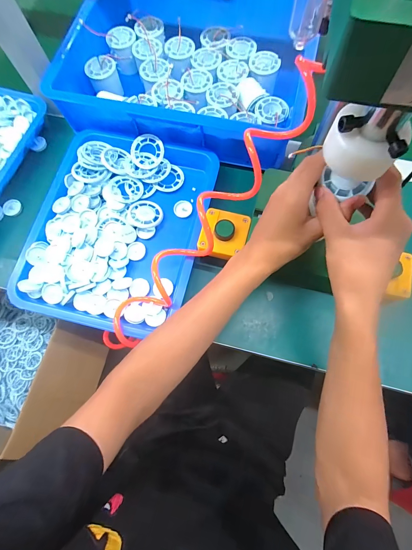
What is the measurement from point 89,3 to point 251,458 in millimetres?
891

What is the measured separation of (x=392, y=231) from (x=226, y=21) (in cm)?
66.6

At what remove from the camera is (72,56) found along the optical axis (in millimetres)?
487

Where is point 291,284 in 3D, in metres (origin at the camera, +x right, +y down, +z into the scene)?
(0.143, 0.017, 0.436)

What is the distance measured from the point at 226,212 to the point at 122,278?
0.19 metres

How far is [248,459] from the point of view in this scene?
491mm

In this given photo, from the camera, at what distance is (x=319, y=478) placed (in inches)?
12.20

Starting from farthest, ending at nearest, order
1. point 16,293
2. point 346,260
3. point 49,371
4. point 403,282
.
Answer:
point 49,371 → point 16,293 → point 403,282 → point 346,260

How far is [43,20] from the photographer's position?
2.351ft

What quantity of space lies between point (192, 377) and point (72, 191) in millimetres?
407

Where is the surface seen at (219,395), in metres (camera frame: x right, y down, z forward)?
(0.031, 0.263, 0.559)

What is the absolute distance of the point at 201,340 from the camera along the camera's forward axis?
1.058 ft

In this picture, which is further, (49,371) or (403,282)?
(49,371)

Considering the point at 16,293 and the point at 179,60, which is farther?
the point at 179,60

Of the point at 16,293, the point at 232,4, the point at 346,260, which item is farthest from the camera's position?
the point at 232,4

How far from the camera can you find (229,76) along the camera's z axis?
1.583 feet

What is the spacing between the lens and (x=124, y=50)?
20.71 inches

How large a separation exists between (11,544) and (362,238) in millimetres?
362

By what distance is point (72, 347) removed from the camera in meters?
0.77

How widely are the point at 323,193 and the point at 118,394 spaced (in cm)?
31.1

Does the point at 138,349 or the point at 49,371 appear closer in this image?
the point at 138,349

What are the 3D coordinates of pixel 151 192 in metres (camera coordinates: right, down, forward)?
(-0.094, -0.142, 0.471)

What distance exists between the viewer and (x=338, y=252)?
262 millimetres
